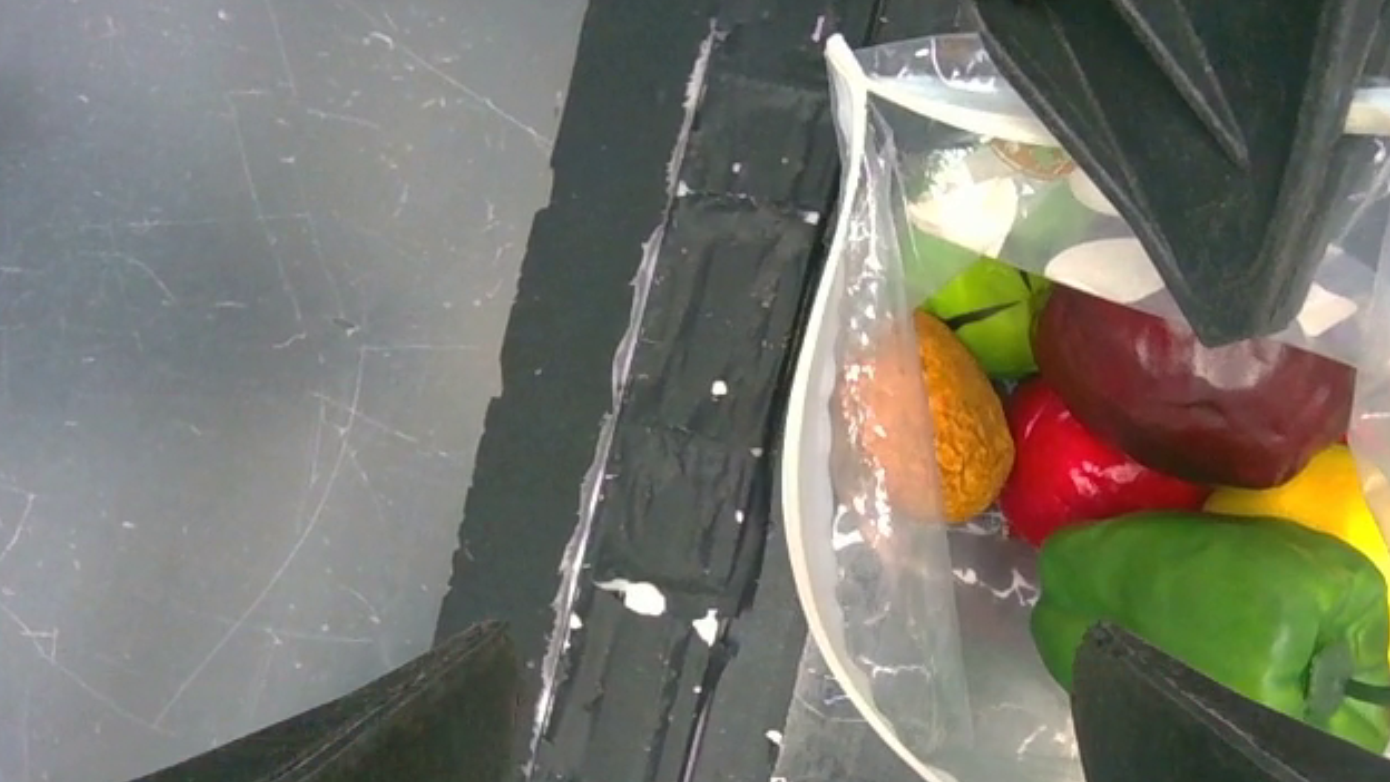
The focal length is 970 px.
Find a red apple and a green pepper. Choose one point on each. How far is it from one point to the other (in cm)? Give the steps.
Red apple: pixel (1077, 482), depth: about 28.9 cm
Green pepper: pixel (1253, 598), depth: about 21.3 cm
Offset across the image: about 3.3 cm
Depth offset = 28.9 - 21.3 = 7.6 cm
Distance = sqrt(offset across the image^2 + depth offset^2) = sqrt(3.3^2 + 7.6^2) = 8.3 cm
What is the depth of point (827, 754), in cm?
38.1
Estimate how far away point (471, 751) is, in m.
0.12
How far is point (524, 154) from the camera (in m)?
0.41
